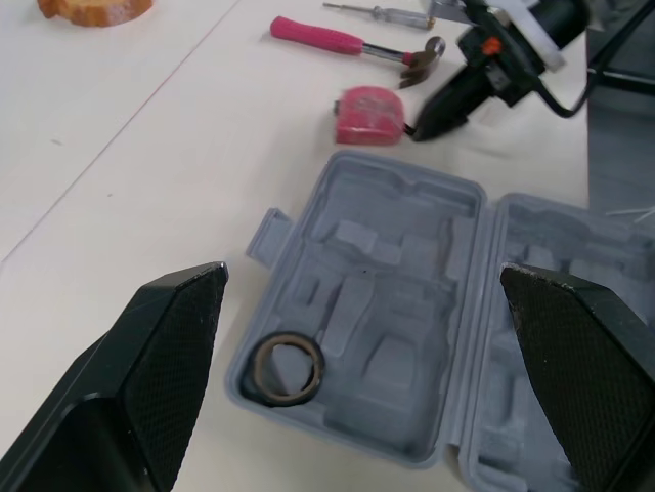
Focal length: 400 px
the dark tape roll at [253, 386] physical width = 4.3 cm.
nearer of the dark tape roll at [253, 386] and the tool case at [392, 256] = The dark tape roll.
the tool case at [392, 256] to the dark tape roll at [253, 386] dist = 11.9 cm.
